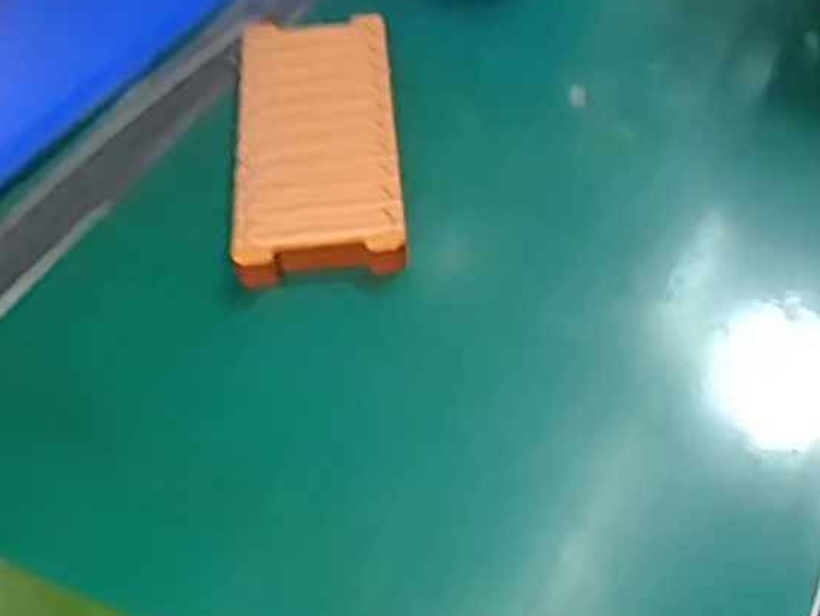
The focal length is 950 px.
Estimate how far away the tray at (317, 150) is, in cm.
45.7
